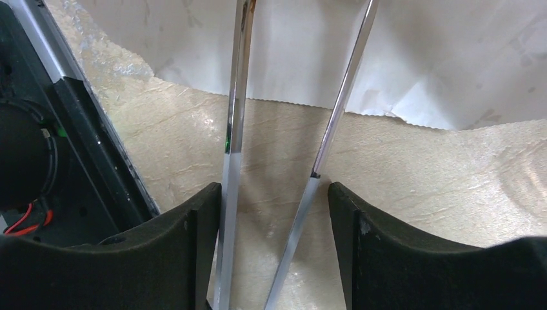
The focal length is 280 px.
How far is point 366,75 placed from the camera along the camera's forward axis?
14.6cm

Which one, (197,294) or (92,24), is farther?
(92,24)

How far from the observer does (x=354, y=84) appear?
0.484ft

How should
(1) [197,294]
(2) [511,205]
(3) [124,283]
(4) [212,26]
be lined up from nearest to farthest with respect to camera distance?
(3) [124,283]
(1) [197,294]
(2) [511,205]
(4) [212,26]

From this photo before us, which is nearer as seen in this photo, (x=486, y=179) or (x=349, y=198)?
(x=349, y=198)

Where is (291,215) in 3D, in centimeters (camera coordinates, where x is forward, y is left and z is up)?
(15.7, -0.7, -3.2)

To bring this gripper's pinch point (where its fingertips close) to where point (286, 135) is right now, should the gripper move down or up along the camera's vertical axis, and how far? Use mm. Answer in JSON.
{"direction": "up", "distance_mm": 29}

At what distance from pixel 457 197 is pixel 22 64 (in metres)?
0.263

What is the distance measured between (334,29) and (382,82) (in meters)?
0.038

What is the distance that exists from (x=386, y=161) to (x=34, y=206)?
214 millimetres

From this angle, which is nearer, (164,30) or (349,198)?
(349,198)

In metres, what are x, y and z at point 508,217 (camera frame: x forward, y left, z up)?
(0.137, -0.115, -0.029)

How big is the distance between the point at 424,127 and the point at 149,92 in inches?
6.20

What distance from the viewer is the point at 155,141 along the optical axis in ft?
0.556

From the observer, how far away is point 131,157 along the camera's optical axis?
0.173m

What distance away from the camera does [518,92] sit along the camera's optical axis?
13.4 centimetres

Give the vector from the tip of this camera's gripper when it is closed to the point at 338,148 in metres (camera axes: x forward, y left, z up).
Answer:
(0.001, -0.034, 0.022)

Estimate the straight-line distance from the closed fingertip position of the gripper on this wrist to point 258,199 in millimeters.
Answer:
16

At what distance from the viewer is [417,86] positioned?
0.465ft

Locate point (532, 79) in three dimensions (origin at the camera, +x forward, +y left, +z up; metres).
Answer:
(0.132, -0.122, 0.038)

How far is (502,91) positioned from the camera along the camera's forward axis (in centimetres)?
13.5

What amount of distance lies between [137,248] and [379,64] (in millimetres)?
137

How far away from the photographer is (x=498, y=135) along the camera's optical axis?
13.6 cm

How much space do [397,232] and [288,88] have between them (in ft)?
0.323

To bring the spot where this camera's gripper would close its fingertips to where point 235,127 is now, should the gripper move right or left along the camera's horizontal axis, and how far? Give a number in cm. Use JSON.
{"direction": "left", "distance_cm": 2.3}

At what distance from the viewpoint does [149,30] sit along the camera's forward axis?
6.56 inches

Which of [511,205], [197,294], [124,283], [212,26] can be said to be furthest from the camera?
[212,26]
